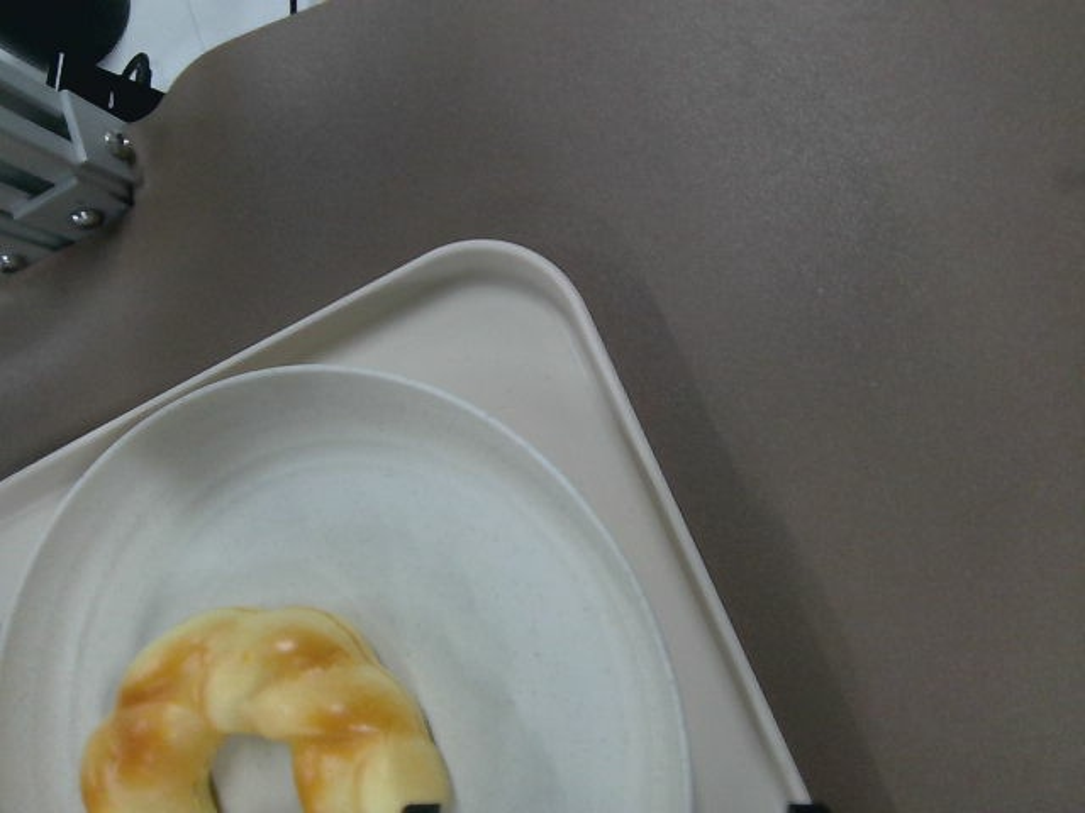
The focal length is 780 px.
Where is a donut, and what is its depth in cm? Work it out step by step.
Pixel: (289, 676)
Endpoints: (114, 709), (419, 709)
Size in pixels = 419 - 114 = 305 px
Actual size ~ 7.6 cm
Depth = focal length * actual size / size in pixels = 780 * 7.6 / 305 = 19.4 cm
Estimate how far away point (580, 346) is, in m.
0.212
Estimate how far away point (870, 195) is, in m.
0.204
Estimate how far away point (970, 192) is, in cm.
19.8
